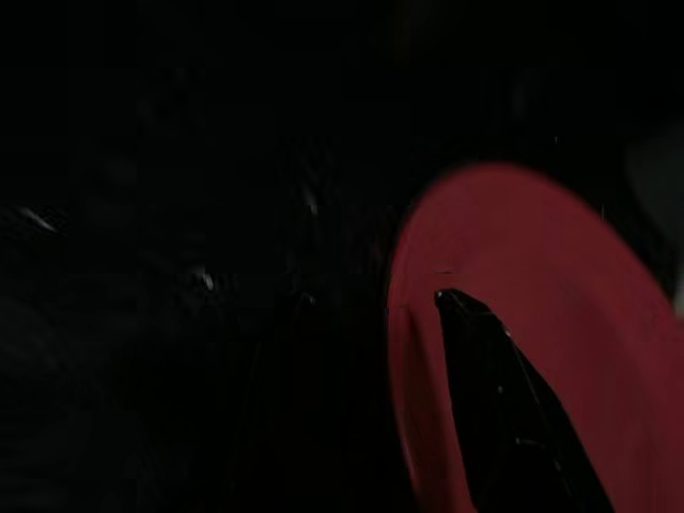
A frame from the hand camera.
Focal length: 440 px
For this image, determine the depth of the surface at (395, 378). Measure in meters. Around 0.117 meters.
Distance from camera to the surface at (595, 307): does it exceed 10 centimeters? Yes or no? Yes
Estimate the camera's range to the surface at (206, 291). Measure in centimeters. Maybe 12.3 centimeters.
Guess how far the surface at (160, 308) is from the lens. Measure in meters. Estimated at 0.113 meters.
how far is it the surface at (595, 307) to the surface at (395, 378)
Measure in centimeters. Around 14.3 centimeters, point to point.
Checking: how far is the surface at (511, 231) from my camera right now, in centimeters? The surface at (511, 231) sits about 19.4 centimeters away.
